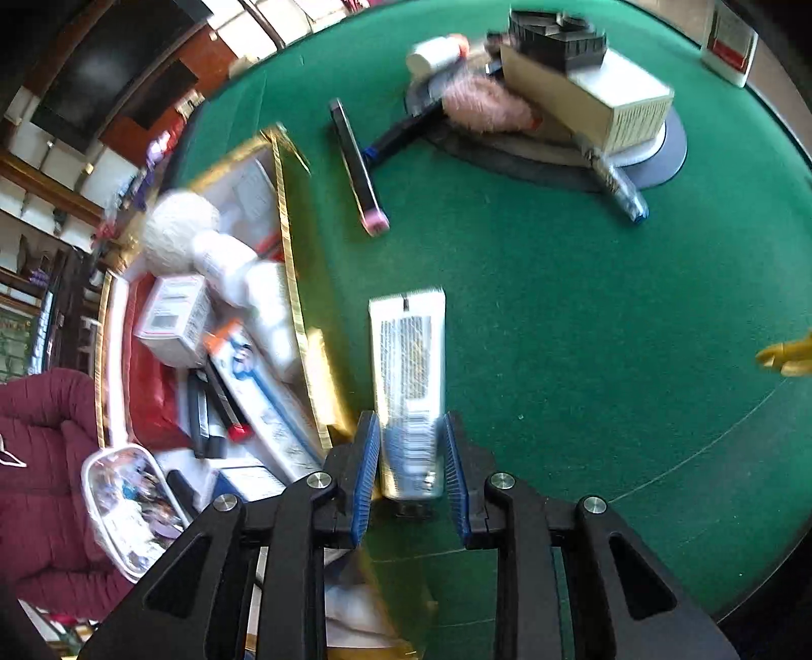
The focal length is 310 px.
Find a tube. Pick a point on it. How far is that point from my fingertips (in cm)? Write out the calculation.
Where the fingertips would meet: at (407, 425), depth ~ 13.1 cm
Tube: at (408, 383), depth ~ 11.7 cm
Ahead = object depth - fingertip depth = 11.7 - 13.1 = -1.4 cm
Right of the fingertips ~ 0.1 cm
Down from the fingertips ~ -2.0 cm
Total distance = sqrt(ahead**2 + right**2 + down**2) = sqrt((-1.4)**2 + 0.1**2 + (-2.0)**2) = 2.4 cm
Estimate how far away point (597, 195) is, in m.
0.126
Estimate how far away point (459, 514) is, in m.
0.071
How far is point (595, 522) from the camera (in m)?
0.055
